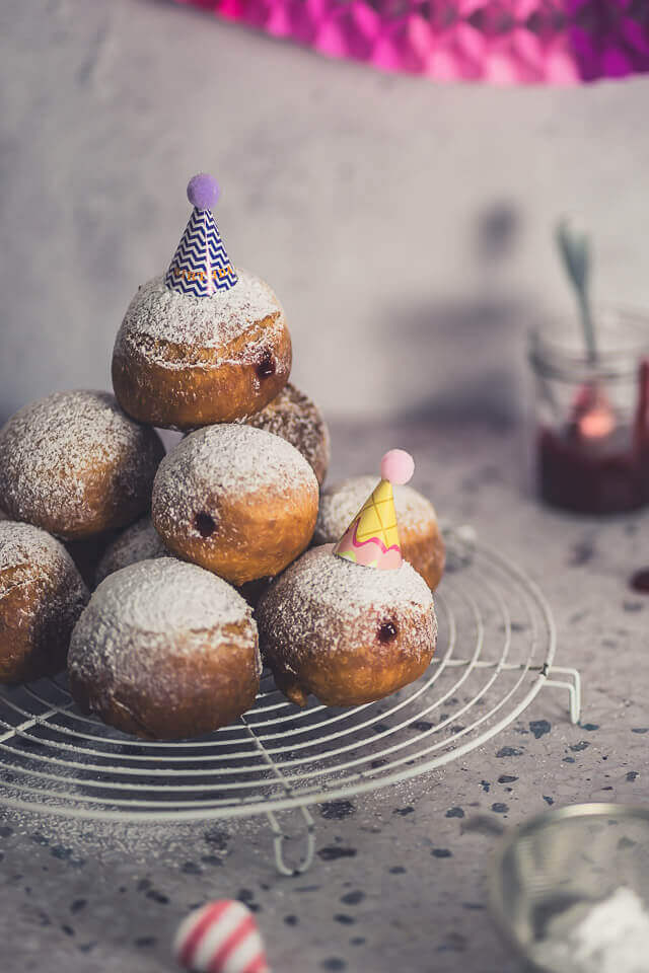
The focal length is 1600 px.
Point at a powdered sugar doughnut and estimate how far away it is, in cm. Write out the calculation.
Position in the image: (165, 651)
Edges: (70, 647), (259, 657)
Span in the image = sqrt((259 - 70)^2 + (657 - 647)^2) = 189 px
Real span ≈ 7.1 cm
Distance from the camera = focal length * real span / span in the image = 1600 * 7.1 / 189 = 60.1 cm
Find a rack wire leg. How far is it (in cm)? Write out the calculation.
Position in the image: (283, 837)
Edges: (294, 875), (299, 808)
Span in the image = sqrt((299 - 294)^2 + (875 - 808)^2) = 67 px
Real span ≈ 2.4 cm
Distance from the camera = focal length * real span / span in the image = 1600 * 2.4 / 67 = 57.3 cm
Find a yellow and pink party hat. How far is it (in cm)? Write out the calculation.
Position in the image: (378, 519)
Edges: (363, 566), (402, 449)
Span in the image = sqrt((402 - 363)^2 + (566 - 449)^2) = 123 px
Real span ≈ 4.8 cm
Distance from the camera = focal length * real span / span in the image = 1600 * 4.8 / 123 = 62.4 cm
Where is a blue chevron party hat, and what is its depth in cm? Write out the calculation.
Position in the image: (201, 246)
Edges: (200, 296), (203, 172)
Span in the image = sqrt((203 - 200)^2 + (296 - 172)^2) = 124 px
Real span ≈ 5.0 cm
Distance from the camera = focal length * real span / span in the image = 1600 * 5.0 / 124 = 64.5 cm
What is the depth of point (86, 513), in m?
0.663
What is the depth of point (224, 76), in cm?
90.4
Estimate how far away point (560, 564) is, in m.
0.809
